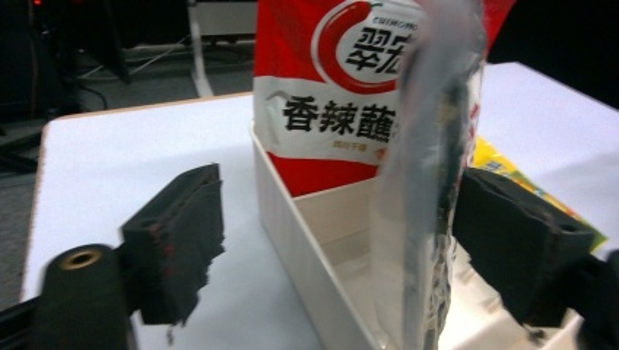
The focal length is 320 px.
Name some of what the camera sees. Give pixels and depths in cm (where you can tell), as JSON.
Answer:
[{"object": "clear seaweed bag", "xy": [427, 181]}, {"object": "red packet", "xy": [332, 88], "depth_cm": 21.1}]

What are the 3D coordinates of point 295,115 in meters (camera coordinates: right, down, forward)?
(-0.010, -0.041, 0.221)

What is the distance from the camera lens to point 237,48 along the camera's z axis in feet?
6.864

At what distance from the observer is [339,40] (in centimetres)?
18.9

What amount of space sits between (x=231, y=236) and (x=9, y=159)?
117.5cm

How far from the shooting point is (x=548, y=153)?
0.400 m

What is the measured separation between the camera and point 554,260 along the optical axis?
6.5 cm

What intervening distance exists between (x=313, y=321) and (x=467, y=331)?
107mm

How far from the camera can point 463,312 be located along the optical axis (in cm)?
22.3

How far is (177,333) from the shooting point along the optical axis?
198 mm

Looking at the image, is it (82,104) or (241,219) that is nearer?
(241,219)

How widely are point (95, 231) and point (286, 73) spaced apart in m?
0.190

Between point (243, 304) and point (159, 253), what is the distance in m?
0.169

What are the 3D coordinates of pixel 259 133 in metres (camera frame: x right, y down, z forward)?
(-0.035, -0.029, 0.219)

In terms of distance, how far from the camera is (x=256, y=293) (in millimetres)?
222

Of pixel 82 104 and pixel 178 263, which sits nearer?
pixel 178 263

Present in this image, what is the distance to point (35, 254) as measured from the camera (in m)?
0.224

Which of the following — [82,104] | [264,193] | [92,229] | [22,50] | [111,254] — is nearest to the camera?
[111,254]
